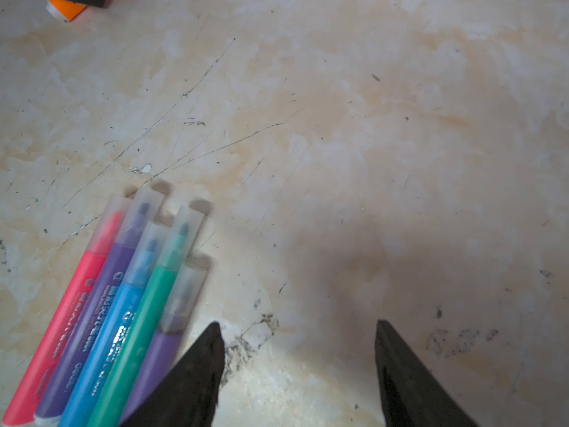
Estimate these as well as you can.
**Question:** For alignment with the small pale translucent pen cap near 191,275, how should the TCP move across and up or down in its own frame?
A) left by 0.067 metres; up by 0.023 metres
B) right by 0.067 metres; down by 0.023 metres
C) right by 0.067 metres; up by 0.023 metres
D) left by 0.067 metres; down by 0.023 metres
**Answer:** D

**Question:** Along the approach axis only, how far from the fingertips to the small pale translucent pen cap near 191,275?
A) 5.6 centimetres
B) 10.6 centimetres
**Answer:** A

